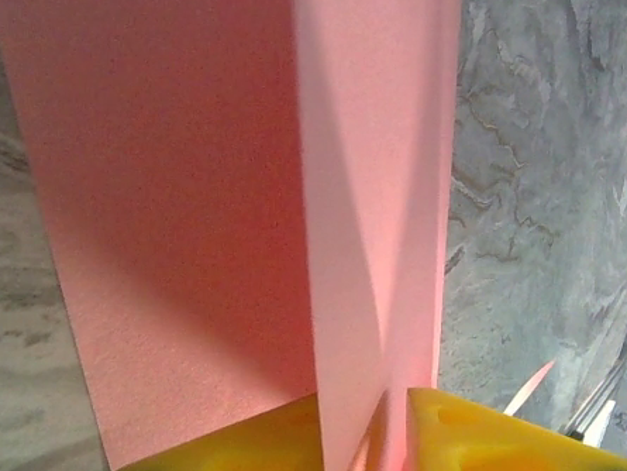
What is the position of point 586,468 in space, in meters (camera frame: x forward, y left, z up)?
(0.062, -0.032, -0.027)

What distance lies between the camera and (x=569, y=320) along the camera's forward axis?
0.325 m

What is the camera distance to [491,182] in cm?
17.3

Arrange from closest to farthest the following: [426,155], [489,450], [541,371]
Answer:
[489,450] → [426,155] → [541,371]

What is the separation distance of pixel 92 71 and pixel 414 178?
8.4 cm

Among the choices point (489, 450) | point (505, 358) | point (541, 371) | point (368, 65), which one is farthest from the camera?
point (541, 371)

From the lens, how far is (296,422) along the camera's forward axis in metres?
0.079

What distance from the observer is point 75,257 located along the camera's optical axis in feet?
0.256

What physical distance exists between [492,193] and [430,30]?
7.3cm

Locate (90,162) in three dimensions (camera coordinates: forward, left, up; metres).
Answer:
(0.075, 0.029, 0.010)

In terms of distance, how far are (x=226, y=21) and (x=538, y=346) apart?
10.21 inches

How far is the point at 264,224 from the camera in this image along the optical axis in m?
0.102

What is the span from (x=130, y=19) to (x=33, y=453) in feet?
0.205

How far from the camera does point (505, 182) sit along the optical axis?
0.598 feet

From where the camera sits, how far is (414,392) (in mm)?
86

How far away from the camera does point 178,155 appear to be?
0.084 metres

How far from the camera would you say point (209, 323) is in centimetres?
10.1

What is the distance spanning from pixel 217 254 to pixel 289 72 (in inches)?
1.31

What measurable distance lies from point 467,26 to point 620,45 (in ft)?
0.480

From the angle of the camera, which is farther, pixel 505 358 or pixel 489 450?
pixel 505 358

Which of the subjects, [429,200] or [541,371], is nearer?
[429,200]

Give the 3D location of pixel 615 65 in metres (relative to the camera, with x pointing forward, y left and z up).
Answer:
(0.235, -0.137, 0.077)

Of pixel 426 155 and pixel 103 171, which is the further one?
pixel 426 155
